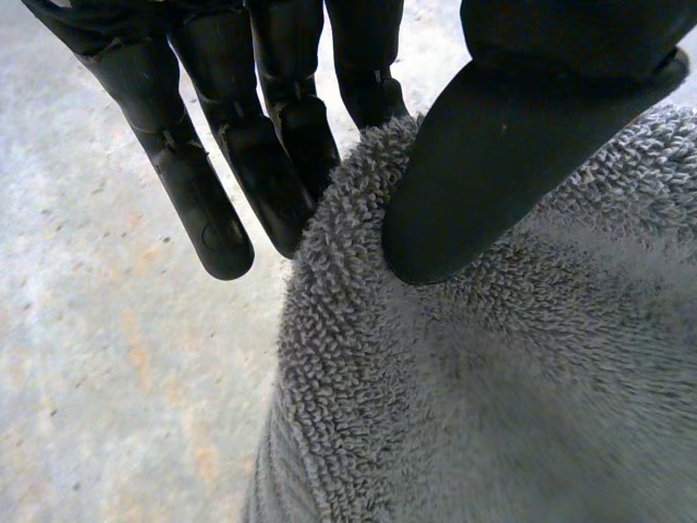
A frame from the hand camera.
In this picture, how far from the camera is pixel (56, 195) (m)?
0.639

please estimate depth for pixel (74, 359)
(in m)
0.546

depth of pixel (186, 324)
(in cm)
57.2

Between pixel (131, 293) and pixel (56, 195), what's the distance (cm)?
21.0

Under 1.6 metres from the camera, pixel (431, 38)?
yes

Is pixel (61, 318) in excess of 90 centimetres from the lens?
no

